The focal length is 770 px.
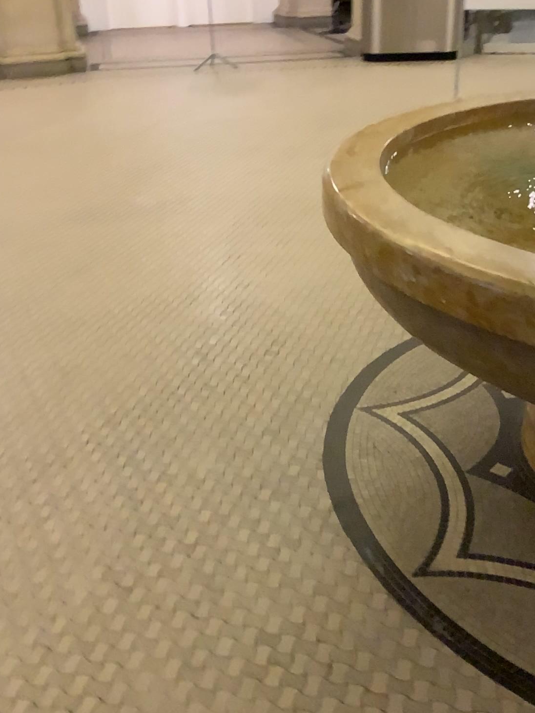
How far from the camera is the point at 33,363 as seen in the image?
270 cm

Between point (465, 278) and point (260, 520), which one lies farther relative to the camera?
point (260, 520)

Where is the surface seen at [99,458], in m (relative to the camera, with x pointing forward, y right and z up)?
(2.17, -0.46, -0.28)

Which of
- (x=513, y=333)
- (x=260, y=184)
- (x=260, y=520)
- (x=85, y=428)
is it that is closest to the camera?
(x=513, y=333)

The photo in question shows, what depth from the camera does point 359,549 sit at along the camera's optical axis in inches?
70.5

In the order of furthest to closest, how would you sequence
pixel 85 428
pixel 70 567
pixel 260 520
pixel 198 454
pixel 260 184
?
1. pixel 260 184
2. pixel 85 428
3. pixel 198 454
4. pixel 260 520
5. pixel 70 567

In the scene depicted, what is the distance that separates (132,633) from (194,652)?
142 mm

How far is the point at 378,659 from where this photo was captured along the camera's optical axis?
1.51 meters

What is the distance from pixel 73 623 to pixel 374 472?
84cm

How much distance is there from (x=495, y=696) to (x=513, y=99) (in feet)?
5.87

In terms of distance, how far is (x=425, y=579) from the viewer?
1.70 meters

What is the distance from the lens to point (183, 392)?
8.14 feet

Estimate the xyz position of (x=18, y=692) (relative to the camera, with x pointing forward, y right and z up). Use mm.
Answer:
(1497, -470, -636)

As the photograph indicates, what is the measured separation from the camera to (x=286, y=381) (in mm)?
2513

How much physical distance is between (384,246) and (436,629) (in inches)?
31.2

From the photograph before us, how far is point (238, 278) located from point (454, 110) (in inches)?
51.8

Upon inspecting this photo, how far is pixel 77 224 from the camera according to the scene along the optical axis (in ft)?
13.3

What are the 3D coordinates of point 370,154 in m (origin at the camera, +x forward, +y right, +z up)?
(1.89, 0.25, 0.50)

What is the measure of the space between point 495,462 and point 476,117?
1027mm

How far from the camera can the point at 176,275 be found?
3384 mm

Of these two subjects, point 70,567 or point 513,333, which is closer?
point 513,333

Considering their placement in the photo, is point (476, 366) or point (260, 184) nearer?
point (476, 366)

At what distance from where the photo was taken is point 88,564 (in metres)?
1.79
